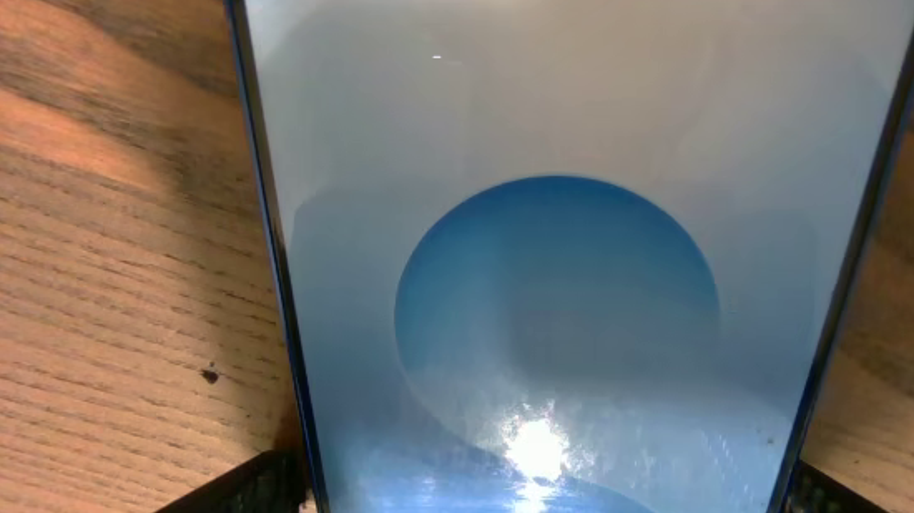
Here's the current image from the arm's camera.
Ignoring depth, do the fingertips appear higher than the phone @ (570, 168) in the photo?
no
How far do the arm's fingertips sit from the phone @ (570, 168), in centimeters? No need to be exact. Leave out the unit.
6
